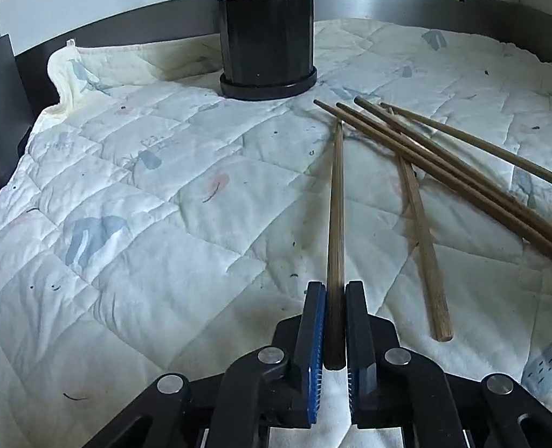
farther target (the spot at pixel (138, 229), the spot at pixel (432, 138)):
The spot at pixel (432, 138).
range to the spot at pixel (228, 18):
288 millimetres.
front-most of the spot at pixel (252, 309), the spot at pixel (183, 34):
The spot at pixel (252, 309).
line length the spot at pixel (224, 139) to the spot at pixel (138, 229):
113 millimetres.
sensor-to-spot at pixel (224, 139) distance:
272 millimetres.
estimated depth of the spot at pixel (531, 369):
105 millimetres.
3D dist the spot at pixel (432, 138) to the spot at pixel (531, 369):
199 millimetres.
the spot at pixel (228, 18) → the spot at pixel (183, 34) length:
148 millimetres.
